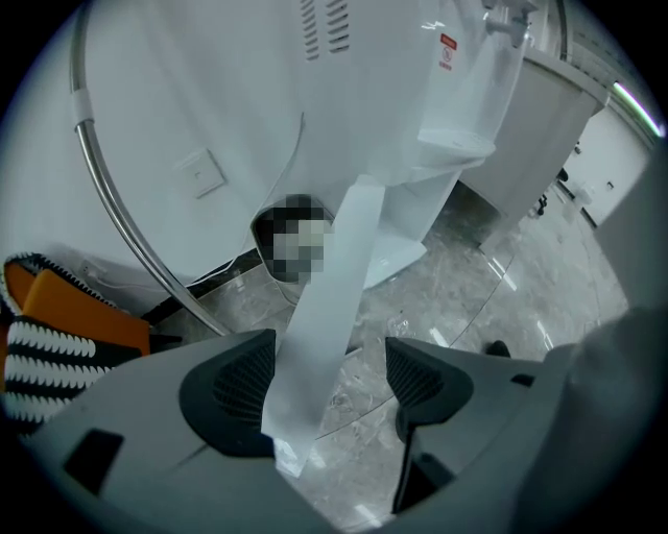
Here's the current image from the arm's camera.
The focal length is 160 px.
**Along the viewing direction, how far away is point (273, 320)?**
19.1 in

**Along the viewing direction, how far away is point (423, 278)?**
21.0 in

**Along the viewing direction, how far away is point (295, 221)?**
17.0 in

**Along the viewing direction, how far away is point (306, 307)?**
4.0 in

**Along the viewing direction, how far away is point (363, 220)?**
5.9 in

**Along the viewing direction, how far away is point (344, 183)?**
11.2 in

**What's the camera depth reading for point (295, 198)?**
17.4 in

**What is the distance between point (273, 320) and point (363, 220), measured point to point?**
18.3 in

